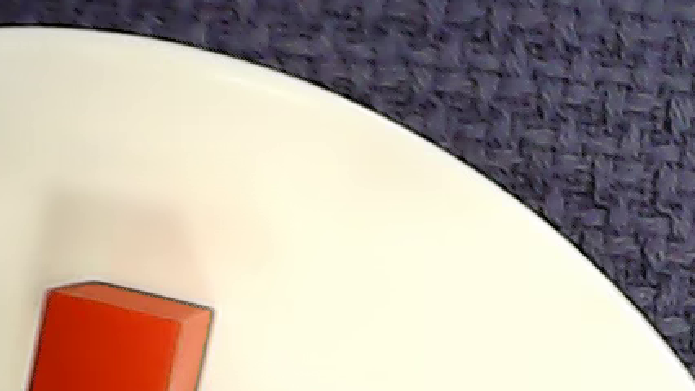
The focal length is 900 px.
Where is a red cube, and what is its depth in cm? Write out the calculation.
Pixel: (119, 355)
Edges: (36, 351), (196, 385)
Apparent size = √((196 − 36)² + (385 − 351)²) = 164 px
True size ≈ 2.5 cm
Depth = focal length × true size ÷ apparent size = 900 × 2.5 ÷ 164 = 13.7 cm
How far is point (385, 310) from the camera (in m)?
0.14
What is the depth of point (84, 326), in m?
0.13
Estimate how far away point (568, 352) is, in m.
0.13
